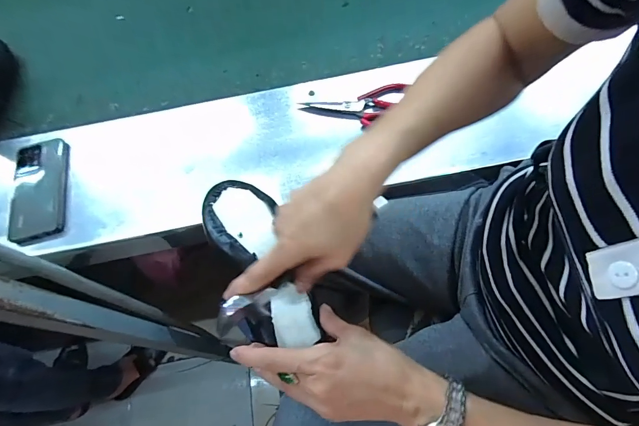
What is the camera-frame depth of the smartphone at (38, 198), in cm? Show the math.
Edges: (42, 141), (35, 241)
True span across the line of sight ~ 15.8 cm
Apparent span = sqrt((42 - 35)**2 + (241 - 141)**2) = 100 px
Focal length ~ 350 px
Depth = focal length * true span / apparent span = 350 * 15.8 / 100 = 55.3 cm
